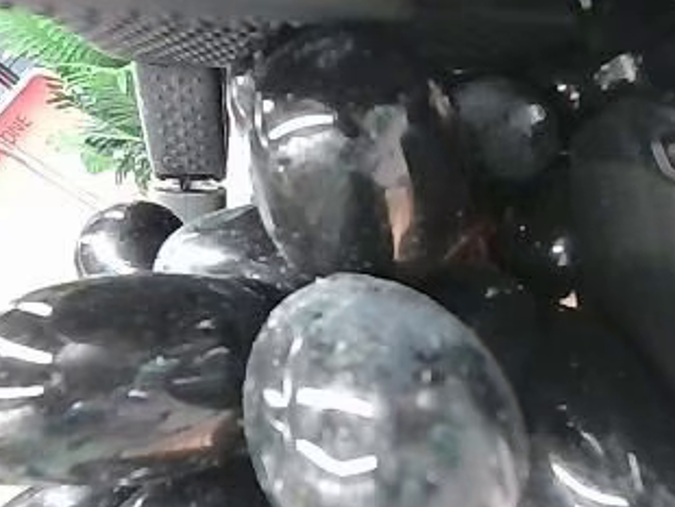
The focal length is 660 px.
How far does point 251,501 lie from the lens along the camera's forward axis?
71 mm

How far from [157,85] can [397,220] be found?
0.204ft

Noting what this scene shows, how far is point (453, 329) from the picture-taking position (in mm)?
66

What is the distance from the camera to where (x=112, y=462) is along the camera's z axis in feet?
0.21

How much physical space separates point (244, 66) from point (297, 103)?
19 mm

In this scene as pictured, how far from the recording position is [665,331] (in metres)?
0.07

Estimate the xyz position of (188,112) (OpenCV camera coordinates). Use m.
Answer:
(-0.027, -0.025, 0.118)

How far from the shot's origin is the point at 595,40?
0.220 ft

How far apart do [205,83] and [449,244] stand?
2.29 inches

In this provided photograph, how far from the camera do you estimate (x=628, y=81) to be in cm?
6.6

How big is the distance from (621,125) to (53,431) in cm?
6.2

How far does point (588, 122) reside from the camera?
68mm

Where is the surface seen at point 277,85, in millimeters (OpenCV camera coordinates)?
(-6, -17, 67)

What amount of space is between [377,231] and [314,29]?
0.072ft

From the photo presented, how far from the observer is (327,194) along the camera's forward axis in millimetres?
66

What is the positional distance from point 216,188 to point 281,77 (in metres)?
0.07

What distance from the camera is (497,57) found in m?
0.08

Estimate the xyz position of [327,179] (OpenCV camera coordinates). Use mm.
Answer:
(-1, -7, 65)
